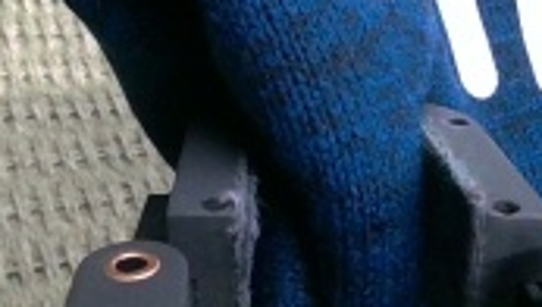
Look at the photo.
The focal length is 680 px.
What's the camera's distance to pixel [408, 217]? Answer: 0.087 m
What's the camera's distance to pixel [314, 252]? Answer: 0.088 m
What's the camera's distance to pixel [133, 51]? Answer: 0.105 m
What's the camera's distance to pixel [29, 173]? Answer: 0.296 m
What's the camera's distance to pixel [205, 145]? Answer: 0.090 m
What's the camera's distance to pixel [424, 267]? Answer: 0.089 m
